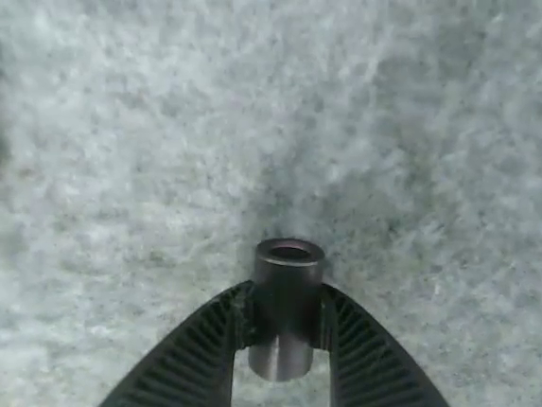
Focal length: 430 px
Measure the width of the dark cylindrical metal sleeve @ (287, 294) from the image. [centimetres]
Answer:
Somewhere near 1.8 centimeters.
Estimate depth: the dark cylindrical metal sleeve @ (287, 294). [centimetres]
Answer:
Depth: 10.8 centimeters.
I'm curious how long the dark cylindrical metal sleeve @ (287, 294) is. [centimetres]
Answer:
Looks like 3.8 centimeters.
